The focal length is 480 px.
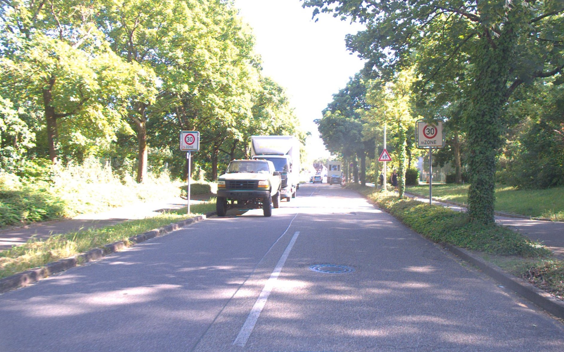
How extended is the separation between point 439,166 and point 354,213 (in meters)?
50.6

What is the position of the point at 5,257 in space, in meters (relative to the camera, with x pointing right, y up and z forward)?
(-4.67, -1.32, 8.19)

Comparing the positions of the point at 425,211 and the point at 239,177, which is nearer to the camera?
the point at 425,211

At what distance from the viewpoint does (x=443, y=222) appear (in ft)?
40.4

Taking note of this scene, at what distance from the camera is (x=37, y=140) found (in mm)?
14808

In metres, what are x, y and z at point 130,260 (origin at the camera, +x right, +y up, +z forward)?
(-2.76, -1.47, 8.84)

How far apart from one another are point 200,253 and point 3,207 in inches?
262

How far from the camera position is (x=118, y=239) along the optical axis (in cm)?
1065

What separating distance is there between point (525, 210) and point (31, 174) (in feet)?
55.3

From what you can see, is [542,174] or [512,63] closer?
[512,63]

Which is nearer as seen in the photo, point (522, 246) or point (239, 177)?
point (522, 246)

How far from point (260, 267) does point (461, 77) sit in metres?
8.51

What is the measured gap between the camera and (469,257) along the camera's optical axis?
30.7 feet

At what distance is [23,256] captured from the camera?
775cm

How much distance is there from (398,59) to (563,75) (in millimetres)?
4429

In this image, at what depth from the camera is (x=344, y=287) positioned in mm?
6620

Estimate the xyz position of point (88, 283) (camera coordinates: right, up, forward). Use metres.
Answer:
(-2.78, -1.47, 6.97)

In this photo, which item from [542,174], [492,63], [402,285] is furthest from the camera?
[542,174]

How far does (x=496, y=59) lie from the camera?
1058cm

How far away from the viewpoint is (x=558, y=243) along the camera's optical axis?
1032cm

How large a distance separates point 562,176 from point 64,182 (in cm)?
2261

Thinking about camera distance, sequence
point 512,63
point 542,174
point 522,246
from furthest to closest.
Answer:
1. point 542,174
2. point 512,63
3. point 522,246

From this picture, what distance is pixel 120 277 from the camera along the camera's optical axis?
24.2 ft
